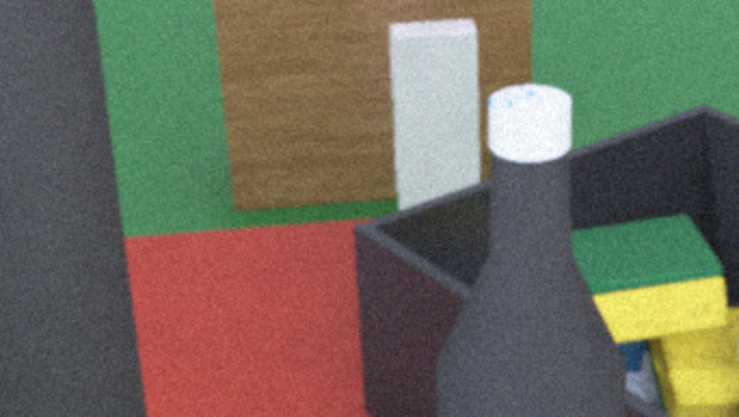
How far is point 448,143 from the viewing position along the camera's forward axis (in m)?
2.924

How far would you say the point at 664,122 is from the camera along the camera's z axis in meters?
1.063

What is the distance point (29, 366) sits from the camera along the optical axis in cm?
54.8

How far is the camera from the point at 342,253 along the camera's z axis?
118.8 cm

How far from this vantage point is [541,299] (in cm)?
66.2
